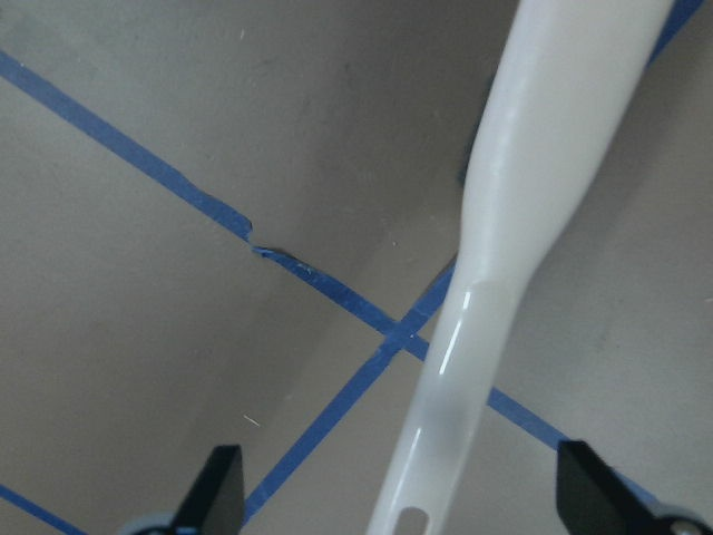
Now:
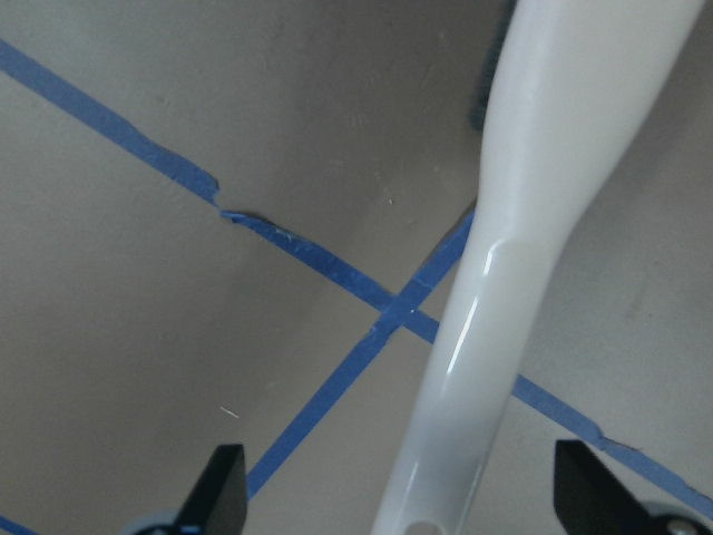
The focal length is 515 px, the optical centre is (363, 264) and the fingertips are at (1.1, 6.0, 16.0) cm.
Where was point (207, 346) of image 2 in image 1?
[235, 361]
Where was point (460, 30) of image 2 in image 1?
[451, 110]
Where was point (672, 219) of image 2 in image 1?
[632, 264]
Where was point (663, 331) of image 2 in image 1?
[630, 360]
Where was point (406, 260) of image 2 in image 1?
[406, 292]
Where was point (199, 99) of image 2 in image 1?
[240, 157]
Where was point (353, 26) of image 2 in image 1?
[365, 104]
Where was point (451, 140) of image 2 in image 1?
[445, 195]
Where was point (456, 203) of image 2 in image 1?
[449, 245]
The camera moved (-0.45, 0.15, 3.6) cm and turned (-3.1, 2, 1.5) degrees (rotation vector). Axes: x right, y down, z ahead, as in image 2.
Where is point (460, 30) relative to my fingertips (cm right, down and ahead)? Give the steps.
Match in image 1: (451, 110)
Lens distortion: small
Corrected for the turn = (451, 110) rotated by (3.1, -2, -1.5) degrees = (430, 78)
Disparity in y = 78 - 30 = 48 px
Pixels from centre = 78 - 264 = -186 px
Depth = (focal length * move down - pixels from centre * move ahead) / disparity = (515 * 0.15 - (-186) * 3.6) / 48 = (77.25 - (-669.6)) / 48 = 746.85 / 48 = 15.6 cm
Right of the camera = (x - centre x) * depth / focal length = (460 - 363) * 15.6 / 515 = 2.9 cm
Down from the camera = (y - centre y) * depth / focal length = (30 - 264) * 15.6 / 515 = -7.1 cm
From the fingertips = (right, down, depth) - fingertips = (2.9, -7.1, 15.6) - (1.1, 6.0, 16.0) = (1.8, -13.1, -0.4) cm
If I closed now, would that point be between the fingertips? no
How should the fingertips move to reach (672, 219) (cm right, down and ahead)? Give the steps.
Match in image 1: (632, 264)
Lens distortion: small
Corrected for the turn = (632, 264) rotated by (3.1, -2, -1.5) degrees = (610, 230)
Disparity in x = 610 - 672 = -62 px
Pixels from centre = 610 - 363 = 247 px
Depth = (focal length * move right - pixels from centre * move ahead) / disparity = (515 * (-0.45) - 247 * 3.6) / (-62) = (-231.75 - 889.2) / (-62) = -1120.95 / (-62) = 18.1 cm
Right of the camera = (x - centre x) * depth / focal length = (672 - 363) * 18.1 / 515 = 10.9 cm
Down from the camera = (y - centre y) * depth / focal length = (219 - 264) * 18.1 / 515 = -1.6 cm
From the fingertips = (right, down, depth) - fingertips = (10.9, -1.6, 18.1) - (1.1, 6.0, 16.0) = (9.8, -7.6, 2.1) cm
If I closed now, would that point be between the fingertips? no
